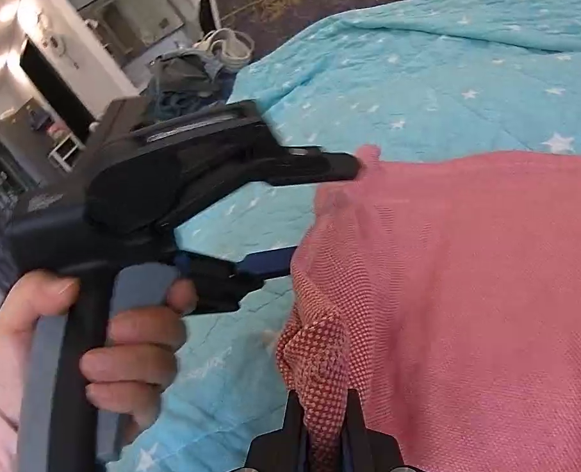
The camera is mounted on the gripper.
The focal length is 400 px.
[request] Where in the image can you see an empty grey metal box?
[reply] no empty grey metal box in view
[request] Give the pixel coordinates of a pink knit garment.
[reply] column 579, row 337
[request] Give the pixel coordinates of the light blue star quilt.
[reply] column 451, row 68
